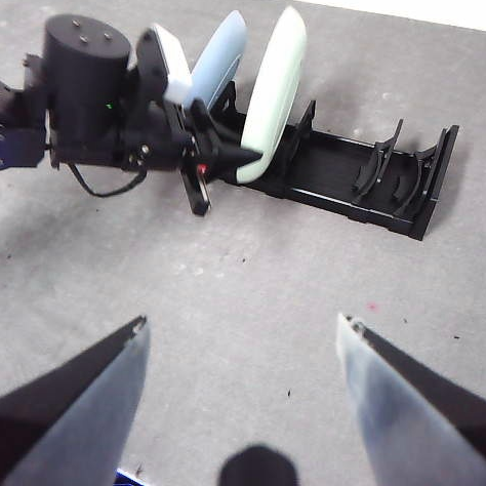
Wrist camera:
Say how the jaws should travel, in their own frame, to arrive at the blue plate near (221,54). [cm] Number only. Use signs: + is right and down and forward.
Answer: -3.1, -7.6, 41.1
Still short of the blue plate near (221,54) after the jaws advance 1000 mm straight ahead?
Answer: No.
